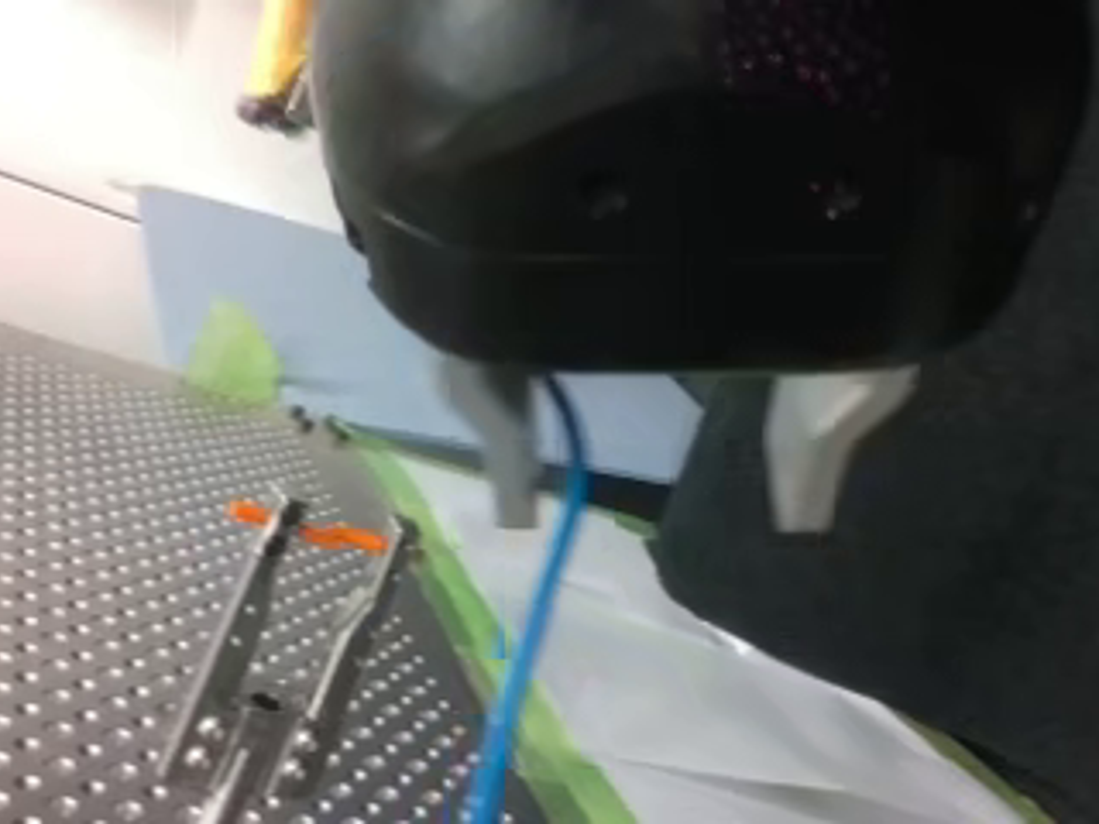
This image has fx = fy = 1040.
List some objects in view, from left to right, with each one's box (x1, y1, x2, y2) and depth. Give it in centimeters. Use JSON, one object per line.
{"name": "metal bracket", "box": [158, 501, 416, 824], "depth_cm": 20.6}
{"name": "green tape", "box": [185, 299, 282, 405], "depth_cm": 85.9}
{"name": "green tape", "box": [350, 433, 635, 824], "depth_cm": 47.8}
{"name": "white paper sheet", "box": [402, 460, 1020, 824], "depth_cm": 62.3}

